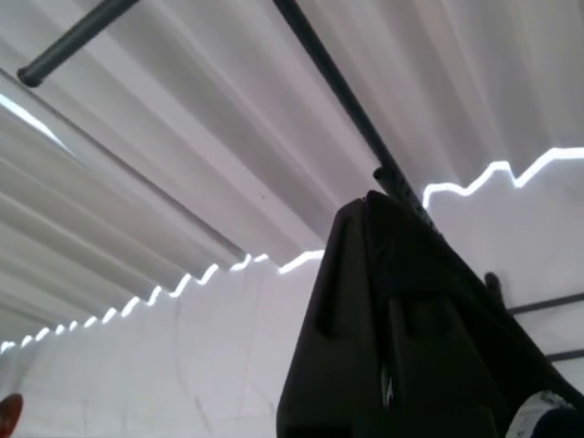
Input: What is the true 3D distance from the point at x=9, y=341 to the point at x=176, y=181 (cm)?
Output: 173.3cm
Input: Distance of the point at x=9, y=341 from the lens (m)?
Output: 2.388m
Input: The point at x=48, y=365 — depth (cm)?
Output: 214.8cm
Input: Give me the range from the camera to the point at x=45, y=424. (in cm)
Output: 193.6cm
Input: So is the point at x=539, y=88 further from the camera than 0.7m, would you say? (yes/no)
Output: Yes
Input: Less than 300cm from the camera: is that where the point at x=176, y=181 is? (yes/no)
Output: Yes
